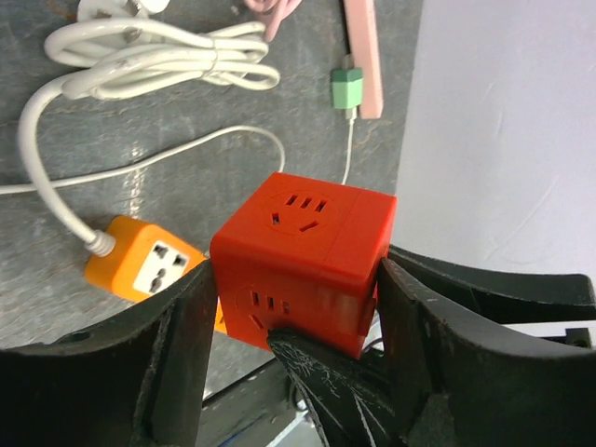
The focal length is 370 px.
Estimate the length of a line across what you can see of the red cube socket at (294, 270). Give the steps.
Actual size ≈ 6.3 cm
Edges: (283, 327), (313, 180)
Size in the image = √((313 - 283)² + (327 - 180)²) = 150 px
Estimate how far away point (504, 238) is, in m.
0.69
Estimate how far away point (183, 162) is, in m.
0.28
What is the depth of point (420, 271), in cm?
17.9
